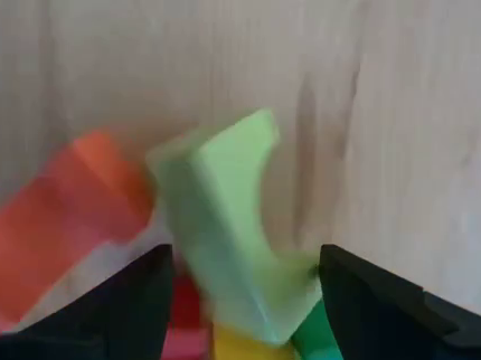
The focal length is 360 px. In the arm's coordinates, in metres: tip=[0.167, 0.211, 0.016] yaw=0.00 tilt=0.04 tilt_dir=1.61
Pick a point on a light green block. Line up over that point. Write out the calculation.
Light green block: pixel (226, 237)
Spot straight below the gripper: (251, 262)
Error right in the picture ~ -0.008 m
Error up in the picture ~ 0.015 m
Picture right, in the arm's axes = (cos(yaw), sin(yaw)) = (cos(0.00), sin(0.00)) = (1.000, 0.000)
Picture up, in the arm's axes = (-sin(yaw), cos(yaw)) = (0.000, 1.000)
Move = error right * picture right + error up * picture up = -0.008 * (1.000, 0.000) + 0.015 * (0.000, 1.000) = (-0.008, 0.015) m
Goal = tip + move = (0.167, 0.211) + (-0.008, 0.015) = (0.159, 0.226) m
Distance to move = sqrt((-0.008)**2 + 0.015**2) = 0.017 m
Lined up before the move (within 0.02 m)? 0.017 < 0.02, so yes
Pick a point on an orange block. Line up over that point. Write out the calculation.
Orange block: pixel (27, 252)
Spot straight below the gripper: (251, 262)
Error right in the picture ~ -0.065 m
Error up in the picture ~ 0.006 m
Picture right, in the arm's axes = (cos(yaw), sin(yaw)) = (cos(0.00), sin(0.00)) = (1.000, 0.000)
Picture up, in the arm's axes = (-sin(yaw), cos(yaw)) = (0.000, 1.000)
Move = error right * picture right + error up * picture up = -0.065 * (1.000, 0.000) + 0.006 * (0.000, 1.000) = (-0.065, 0.006) m
Goal = tip + move = (0.167, 0.211) + (-0.065, 0.006) = (0.102, 0.217) m
Distance to move = sqrt((-0.065)**2 + 0.006**2) = 0.065 m
Lined up before the move (within 0.02 m)? 0.065 >= 0.02, so no
